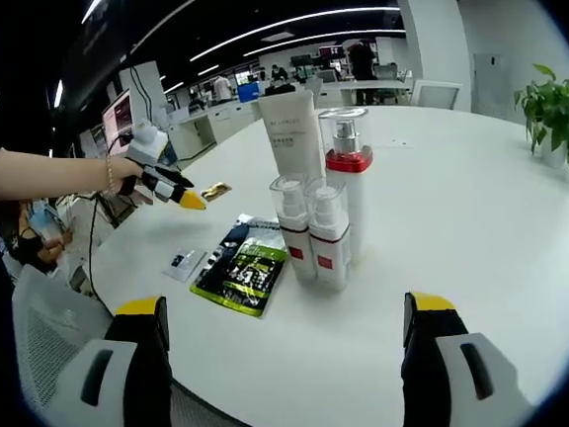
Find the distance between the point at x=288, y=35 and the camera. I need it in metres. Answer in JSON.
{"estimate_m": 4.211}

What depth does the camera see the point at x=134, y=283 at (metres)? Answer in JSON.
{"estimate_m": 0.282}

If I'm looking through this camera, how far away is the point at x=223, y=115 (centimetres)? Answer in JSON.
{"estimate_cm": 263.7}

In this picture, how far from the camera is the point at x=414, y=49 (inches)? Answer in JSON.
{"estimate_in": 65.3}

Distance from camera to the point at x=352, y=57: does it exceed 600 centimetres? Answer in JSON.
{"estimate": false}

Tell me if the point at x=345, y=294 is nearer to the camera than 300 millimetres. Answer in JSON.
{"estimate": true}

